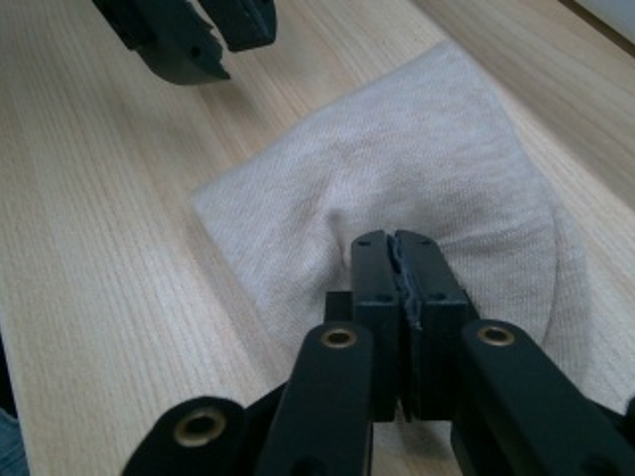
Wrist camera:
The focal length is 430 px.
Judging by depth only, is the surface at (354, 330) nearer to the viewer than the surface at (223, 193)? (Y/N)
Y
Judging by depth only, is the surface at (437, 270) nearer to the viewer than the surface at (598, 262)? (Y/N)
Y
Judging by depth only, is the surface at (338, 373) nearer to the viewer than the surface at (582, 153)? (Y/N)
Y
